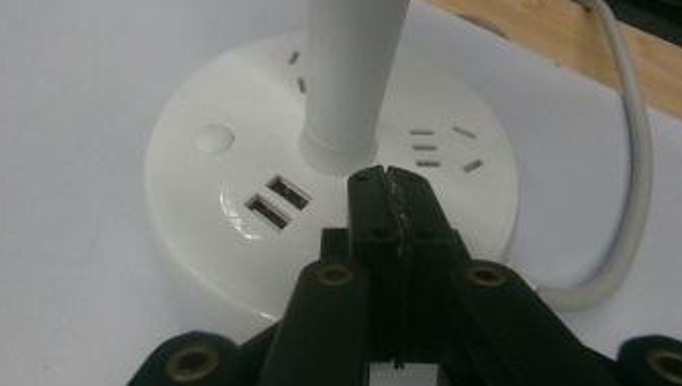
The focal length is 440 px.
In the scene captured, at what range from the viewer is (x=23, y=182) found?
0.153 meters

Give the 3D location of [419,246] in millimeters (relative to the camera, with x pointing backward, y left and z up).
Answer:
(-78, -14, -9)

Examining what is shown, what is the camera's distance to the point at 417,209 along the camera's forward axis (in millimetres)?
89

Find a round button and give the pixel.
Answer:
[213,137]

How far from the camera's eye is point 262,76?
150mm

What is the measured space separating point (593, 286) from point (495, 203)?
5.2 centimetres

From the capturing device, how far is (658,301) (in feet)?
0.505

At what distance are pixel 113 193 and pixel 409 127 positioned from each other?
0.343ft

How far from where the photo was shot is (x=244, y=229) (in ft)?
0.391

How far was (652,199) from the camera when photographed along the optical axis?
0.582ft

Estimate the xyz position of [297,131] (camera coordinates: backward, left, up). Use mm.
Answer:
(-139, 14, 19)

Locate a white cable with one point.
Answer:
(640, 146)

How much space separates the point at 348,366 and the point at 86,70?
0.184 meters

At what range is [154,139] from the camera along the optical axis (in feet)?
0.436

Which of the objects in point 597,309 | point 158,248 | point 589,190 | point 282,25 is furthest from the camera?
point 282,25

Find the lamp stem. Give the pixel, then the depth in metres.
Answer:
[358, 37], 0.094 metres

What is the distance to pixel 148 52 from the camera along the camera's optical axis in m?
0.194

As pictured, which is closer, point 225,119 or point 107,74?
point 225,119

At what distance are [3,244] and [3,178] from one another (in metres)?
0.027

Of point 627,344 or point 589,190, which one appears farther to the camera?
point 589,190
